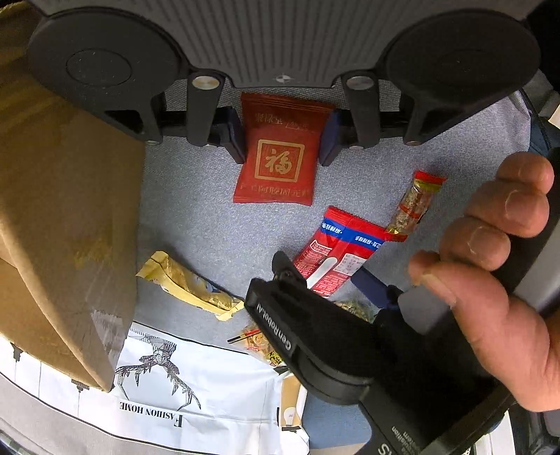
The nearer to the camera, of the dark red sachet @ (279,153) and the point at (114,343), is the dark red sachet @ (279,153).
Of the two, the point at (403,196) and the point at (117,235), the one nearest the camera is the point at (117,235).
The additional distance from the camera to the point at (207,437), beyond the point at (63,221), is 28.2 cm.
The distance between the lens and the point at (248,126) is 12.9 cm.
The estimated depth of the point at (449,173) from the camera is 17.0 cm.
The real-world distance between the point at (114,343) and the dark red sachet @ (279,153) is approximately 23.8 cm.
